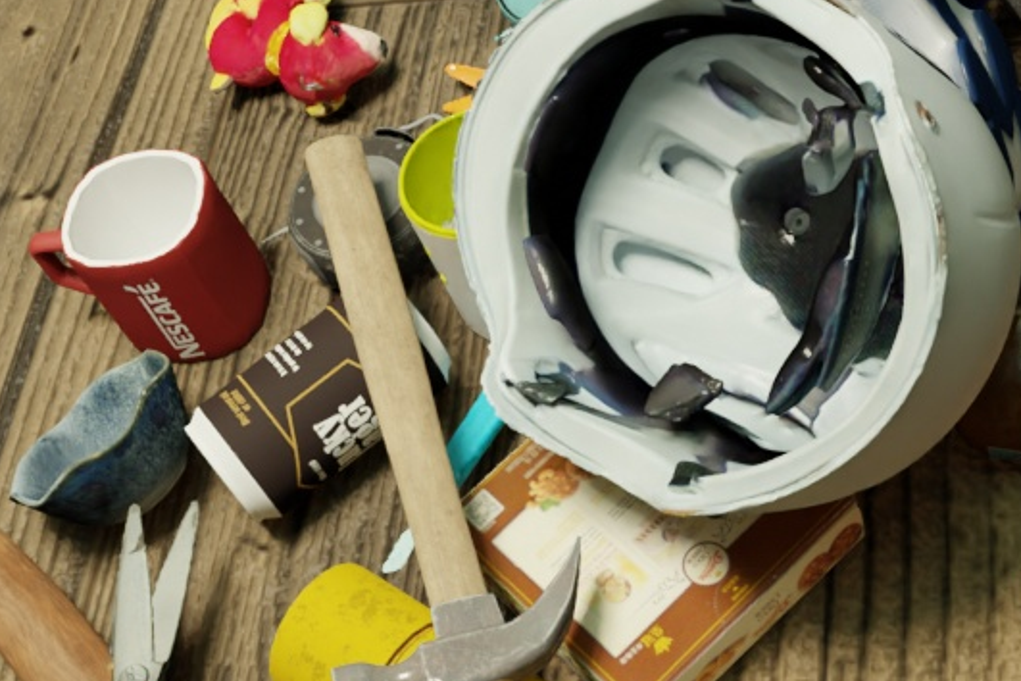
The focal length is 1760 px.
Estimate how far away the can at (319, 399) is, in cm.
91.4
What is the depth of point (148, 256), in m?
0.95
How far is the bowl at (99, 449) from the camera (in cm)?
92.7
